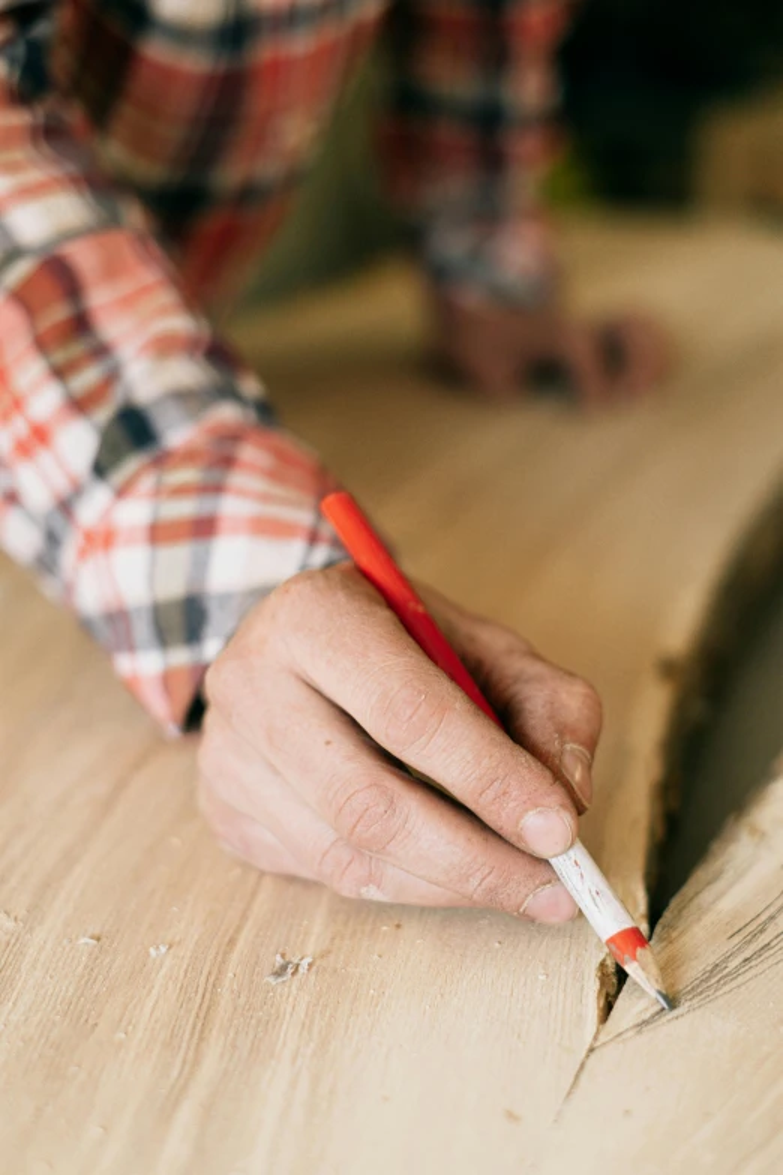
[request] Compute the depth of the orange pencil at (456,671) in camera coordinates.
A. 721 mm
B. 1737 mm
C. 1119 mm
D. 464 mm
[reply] D.
